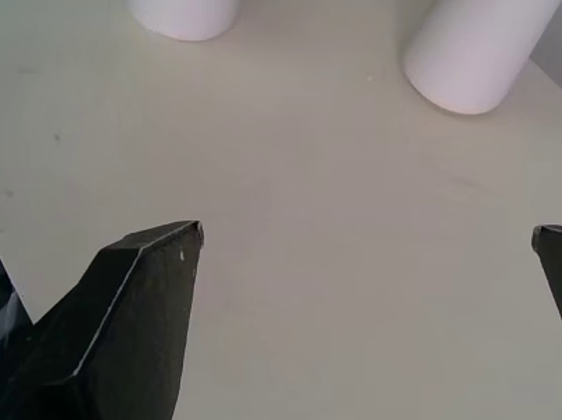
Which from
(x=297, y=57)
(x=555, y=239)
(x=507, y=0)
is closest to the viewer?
(x=555, y=239)

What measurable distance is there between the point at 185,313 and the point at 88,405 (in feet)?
0.121

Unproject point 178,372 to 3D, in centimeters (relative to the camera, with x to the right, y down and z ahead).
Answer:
(-1.7, 2.7, 9.3)

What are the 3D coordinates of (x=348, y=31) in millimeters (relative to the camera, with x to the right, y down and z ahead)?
(52, -137, 411)

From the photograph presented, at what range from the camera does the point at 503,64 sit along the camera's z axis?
0.339 metres

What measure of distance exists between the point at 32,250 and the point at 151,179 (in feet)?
0.230

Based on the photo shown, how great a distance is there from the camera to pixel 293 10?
40.8 centimetres

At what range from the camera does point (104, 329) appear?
65 mm

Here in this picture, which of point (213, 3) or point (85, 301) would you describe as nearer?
point (85, 301)

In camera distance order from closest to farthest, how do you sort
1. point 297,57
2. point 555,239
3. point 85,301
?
point 85,301
point 555,239
point 297,57

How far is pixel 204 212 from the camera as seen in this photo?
30.7cm

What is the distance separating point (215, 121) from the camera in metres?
0.341

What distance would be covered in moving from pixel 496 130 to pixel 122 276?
14.64 inches

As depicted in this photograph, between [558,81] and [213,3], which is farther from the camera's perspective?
[558,81]

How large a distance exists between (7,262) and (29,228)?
0.81 inches

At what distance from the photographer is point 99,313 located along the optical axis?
0.067 meters

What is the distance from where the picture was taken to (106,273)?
0.244ft

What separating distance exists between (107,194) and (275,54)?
15.6cm

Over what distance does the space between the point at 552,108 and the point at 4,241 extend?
1.287ft

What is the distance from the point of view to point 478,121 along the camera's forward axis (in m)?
0.392

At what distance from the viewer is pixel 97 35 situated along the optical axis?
1.167 feet

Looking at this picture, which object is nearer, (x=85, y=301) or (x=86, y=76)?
(x=85, y=301)

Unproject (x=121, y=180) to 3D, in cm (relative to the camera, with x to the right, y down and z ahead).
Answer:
(-8.6, -1.6, 30.6)
